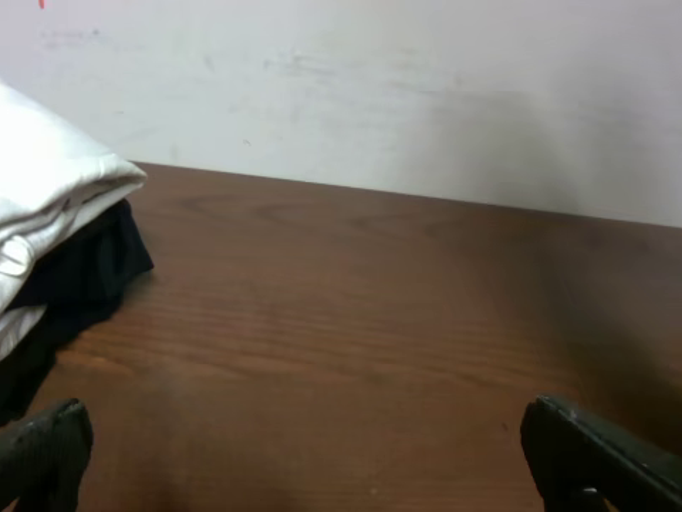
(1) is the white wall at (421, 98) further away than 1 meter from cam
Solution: No.
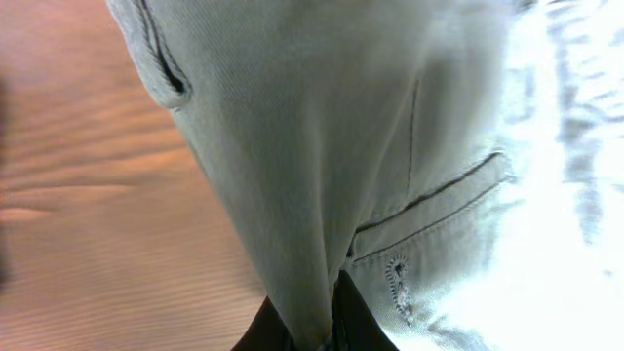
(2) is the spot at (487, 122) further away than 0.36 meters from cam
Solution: No.
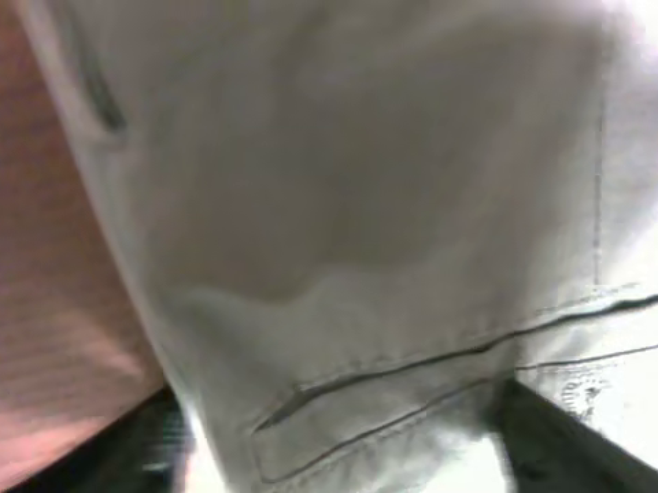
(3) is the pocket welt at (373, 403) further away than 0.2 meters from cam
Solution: No.
